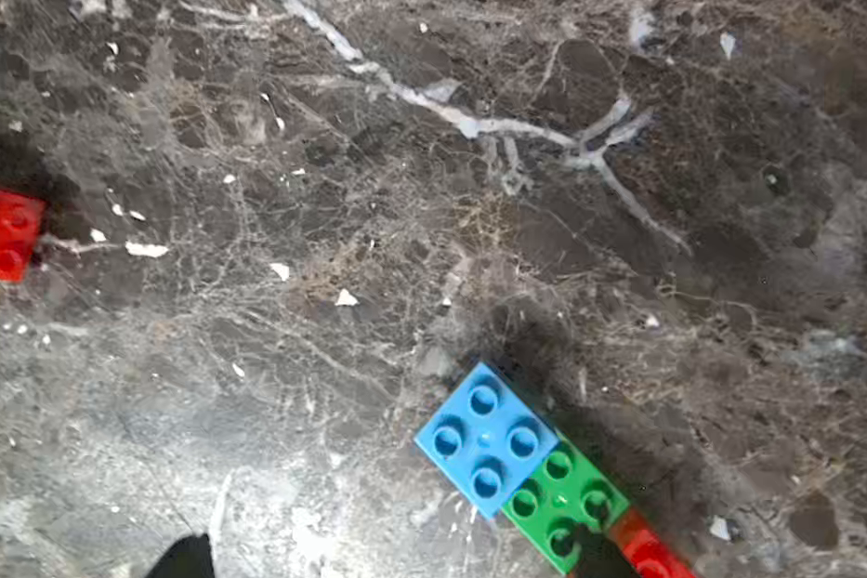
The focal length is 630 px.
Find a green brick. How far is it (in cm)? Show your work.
Location: (563, 494)
Endpoints: (532, 541), (598, 469)
Span in pixels = sqrt((598 - 532)^2 + (541 - 469)^2) = 98 px
True span ≈ 3.1 cm
Depth = focal length * true span / span in pixels = 630 * 3.1 / 98 = 19.9 cm
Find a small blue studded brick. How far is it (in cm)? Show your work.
Location: (489, 440)
Endpoints: (449, 477), (523, 402)
Span in pixels = sqrt((523 - 449)^2 + (477 - 402)^2) = 105 px
True span ≈ 3.1 cm
Depth = focal length * true span / span in pixels = 630 * 3.1 / 105 = 18.6 cm
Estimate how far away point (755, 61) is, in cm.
22.4
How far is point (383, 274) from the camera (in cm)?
24.1
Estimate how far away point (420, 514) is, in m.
0.233
